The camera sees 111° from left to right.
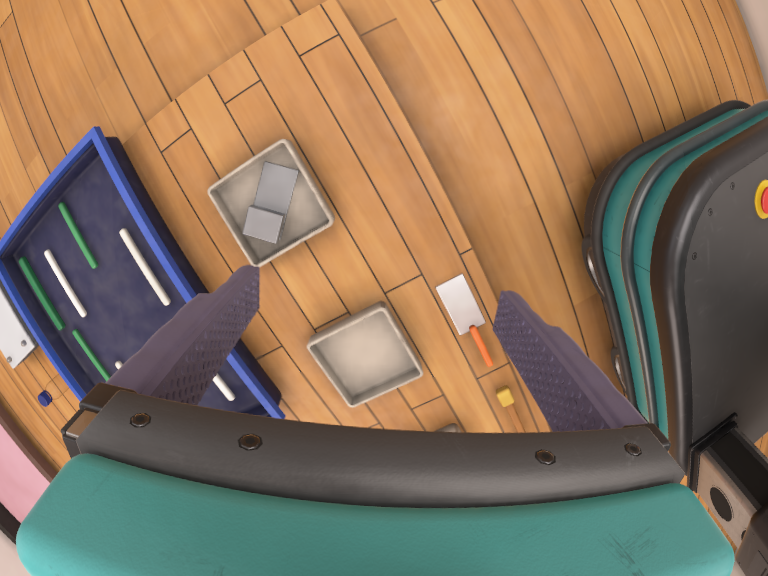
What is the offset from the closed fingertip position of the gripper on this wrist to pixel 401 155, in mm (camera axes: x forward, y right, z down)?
(292, 25, -180)

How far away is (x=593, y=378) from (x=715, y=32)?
0.851m

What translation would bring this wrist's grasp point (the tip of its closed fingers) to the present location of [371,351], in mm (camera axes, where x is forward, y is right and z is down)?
(385, -17, 90)

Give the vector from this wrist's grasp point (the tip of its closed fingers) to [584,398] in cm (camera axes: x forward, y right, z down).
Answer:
(-9.3, 6.8, 3.0)

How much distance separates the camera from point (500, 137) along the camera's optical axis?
1.798 ft

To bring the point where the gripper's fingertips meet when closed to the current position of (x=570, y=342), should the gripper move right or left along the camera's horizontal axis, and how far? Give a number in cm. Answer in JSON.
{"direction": "right", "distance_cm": 8.0}

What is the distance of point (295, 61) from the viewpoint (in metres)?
0.453

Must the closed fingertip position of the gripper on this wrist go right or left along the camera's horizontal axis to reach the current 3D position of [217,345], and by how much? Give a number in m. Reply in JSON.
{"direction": "left", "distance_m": 0.062}

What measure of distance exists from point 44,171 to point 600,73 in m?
1.007

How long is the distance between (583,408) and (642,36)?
27.82 inches

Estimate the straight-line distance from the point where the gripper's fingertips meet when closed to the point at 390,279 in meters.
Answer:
0.351

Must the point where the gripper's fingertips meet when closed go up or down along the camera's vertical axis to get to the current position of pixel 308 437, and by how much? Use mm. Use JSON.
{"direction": "down", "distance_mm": 23}

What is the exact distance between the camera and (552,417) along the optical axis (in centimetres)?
13.3

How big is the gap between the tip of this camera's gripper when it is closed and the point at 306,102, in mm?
377

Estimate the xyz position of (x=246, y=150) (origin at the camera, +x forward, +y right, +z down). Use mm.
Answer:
(492, -187, -187)

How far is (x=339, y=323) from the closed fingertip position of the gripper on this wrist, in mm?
367

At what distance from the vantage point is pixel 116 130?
0.522 meters

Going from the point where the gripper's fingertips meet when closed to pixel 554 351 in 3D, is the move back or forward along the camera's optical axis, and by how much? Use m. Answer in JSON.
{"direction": "back", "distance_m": 0.065}

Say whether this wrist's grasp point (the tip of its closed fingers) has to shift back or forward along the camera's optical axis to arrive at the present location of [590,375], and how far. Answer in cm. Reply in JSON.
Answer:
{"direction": "back", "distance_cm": 8.3}

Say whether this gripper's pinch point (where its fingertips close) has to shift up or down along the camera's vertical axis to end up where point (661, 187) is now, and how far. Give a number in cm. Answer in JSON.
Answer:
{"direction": "up", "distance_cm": 12.5}
